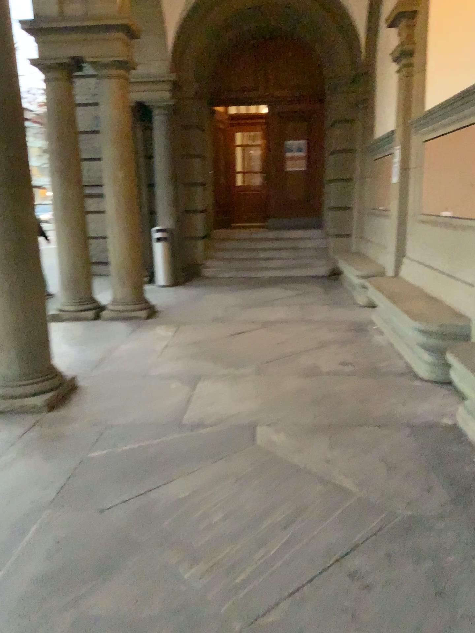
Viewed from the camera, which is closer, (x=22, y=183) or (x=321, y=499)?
(x=321, y=499)

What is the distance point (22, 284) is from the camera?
148 inches

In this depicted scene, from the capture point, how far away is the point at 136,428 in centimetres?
343

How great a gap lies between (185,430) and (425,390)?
185cm

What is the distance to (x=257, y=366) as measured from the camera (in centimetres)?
457

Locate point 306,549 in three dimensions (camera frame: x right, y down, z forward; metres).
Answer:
(0.30, 1.01, 2.21)

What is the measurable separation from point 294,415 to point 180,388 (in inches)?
39.0

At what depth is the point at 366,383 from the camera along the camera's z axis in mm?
4133

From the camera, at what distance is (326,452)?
3.04 meters

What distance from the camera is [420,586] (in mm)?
1991

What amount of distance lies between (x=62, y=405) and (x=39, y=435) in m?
0.46

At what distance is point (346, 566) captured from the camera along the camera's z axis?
2.10 metres

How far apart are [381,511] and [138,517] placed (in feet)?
3.71

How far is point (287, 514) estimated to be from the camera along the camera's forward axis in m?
2.46

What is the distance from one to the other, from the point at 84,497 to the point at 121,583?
2.27 ft

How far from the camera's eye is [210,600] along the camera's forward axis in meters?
1.94

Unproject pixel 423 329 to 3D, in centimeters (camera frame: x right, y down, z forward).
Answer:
(148, 15, 418)

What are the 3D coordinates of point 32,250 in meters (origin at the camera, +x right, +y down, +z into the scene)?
(-1.48, -0.43, 3.80)

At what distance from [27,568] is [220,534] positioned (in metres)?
0.80

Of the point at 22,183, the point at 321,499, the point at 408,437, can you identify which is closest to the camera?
the point at 321,499

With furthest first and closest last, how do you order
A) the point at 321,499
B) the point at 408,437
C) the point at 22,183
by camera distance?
1. the point at 22,183
2. the point at 408,437
3. the point at 321,499
